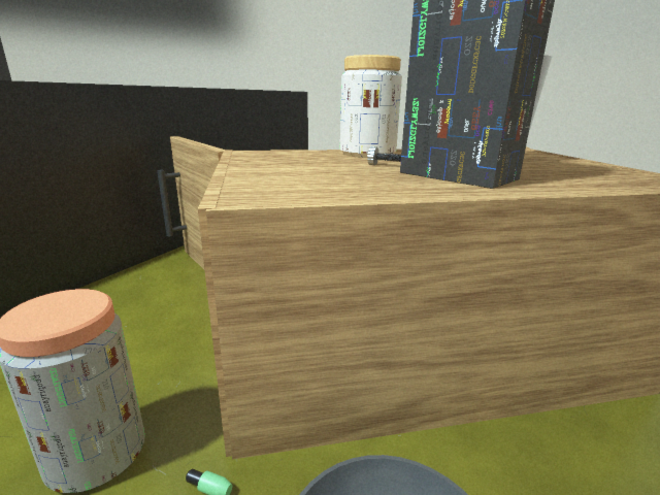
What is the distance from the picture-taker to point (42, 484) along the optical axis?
0.978ft

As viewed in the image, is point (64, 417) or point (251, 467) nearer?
point (64, 417)

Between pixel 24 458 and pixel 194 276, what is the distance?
13.65 inches

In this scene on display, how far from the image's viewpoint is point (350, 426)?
0.33 meters

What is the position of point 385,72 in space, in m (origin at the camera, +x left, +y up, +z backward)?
(-0.062, 0.195, -0.429)

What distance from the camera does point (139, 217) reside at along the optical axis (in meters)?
0.67

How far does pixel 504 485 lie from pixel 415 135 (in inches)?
11.82

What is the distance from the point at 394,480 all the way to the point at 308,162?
30.9 centimetres

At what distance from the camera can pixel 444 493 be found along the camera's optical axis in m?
0.27

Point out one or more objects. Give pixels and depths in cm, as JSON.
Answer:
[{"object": "plug", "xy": [209, 483], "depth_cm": 28.7}, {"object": "jar", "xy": [370, 104], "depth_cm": 43.7}, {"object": "bolt", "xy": [376, 156], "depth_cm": 40.7}]

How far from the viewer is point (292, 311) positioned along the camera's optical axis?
0.28 meters

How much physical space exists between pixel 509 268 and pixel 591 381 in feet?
0.56

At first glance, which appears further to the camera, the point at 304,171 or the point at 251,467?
the point at 304,171

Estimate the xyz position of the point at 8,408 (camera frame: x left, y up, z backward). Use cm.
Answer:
(30.8, -15.5, -36.8)

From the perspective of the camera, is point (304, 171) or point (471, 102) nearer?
point (471, 102)

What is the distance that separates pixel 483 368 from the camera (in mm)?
339

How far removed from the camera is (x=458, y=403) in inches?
13.72

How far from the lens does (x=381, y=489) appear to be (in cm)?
27.9
